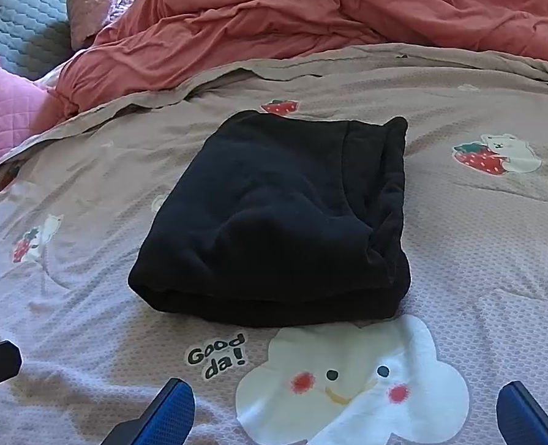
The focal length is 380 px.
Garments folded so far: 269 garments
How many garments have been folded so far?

So far, 269 garments have been folded.

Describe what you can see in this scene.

A folded piece of dark fabric, which looks like a garment, lies on a light sheet printed with a smiling cloud, strawberries and small white animals. Reddish bedding is bunched up behind it, with pink and blue-grey quilted fabric at the upper left. Parts of a gripper show at the lower edges of the view.

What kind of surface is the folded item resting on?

It is resting on a patterned fabric sheet, apparently on a bed.

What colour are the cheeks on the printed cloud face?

The cheeks are pinkish red.

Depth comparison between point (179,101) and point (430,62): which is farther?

point (179,101)

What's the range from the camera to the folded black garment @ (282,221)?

9.4 inches

